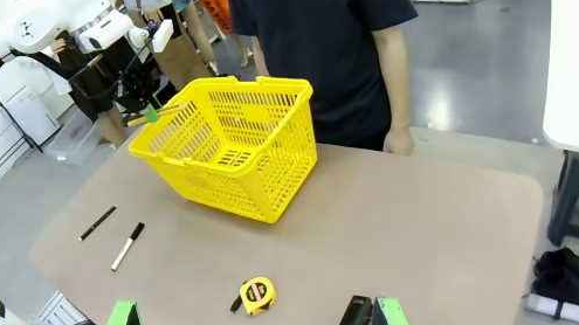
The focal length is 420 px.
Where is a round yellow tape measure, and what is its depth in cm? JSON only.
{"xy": [256, 291], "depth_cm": 71.0}
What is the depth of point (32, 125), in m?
3.85
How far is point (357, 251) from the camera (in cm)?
70.8
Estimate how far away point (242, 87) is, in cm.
90.7
